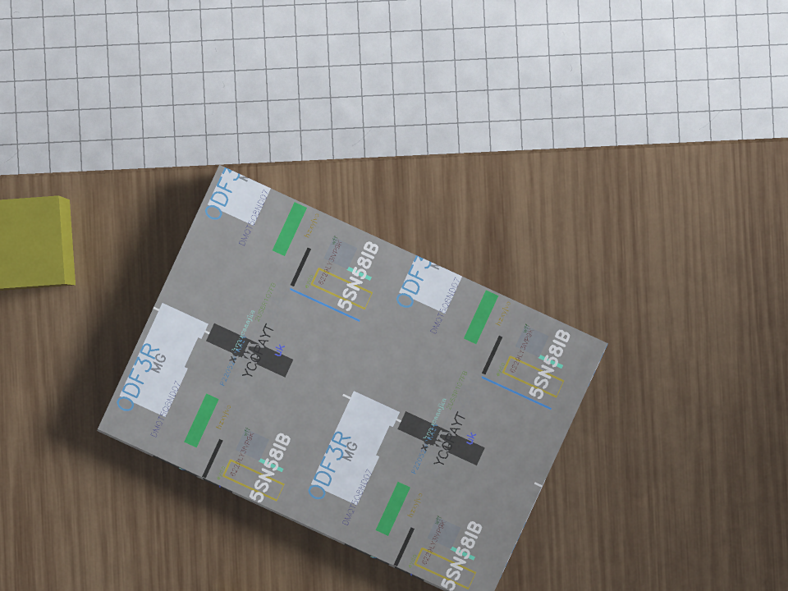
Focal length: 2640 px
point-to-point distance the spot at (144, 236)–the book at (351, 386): 13 centimetres
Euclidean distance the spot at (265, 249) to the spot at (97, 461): 14 centimetres
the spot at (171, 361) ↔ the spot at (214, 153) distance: 68 centimetres
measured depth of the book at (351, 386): 126 centimetres
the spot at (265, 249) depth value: 126 centimetres
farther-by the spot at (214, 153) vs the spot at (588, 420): 64 centimetres
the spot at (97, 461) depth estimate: 129 centimetres
